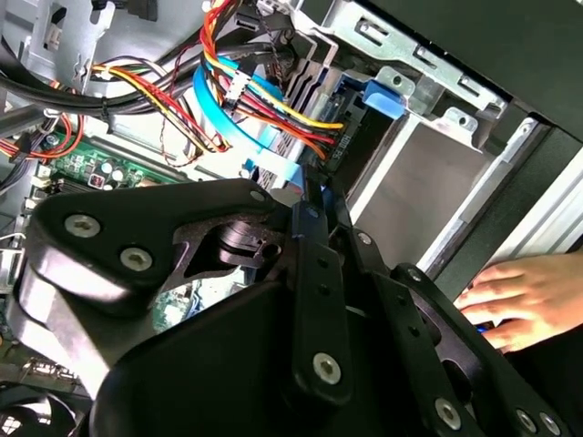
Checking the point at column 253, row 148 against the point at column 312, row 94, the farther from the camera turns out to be the point at column 312, row 94.
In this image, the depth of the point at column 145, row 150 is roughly 11.6 in.
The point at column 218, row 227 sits 4.2 in from the camera.
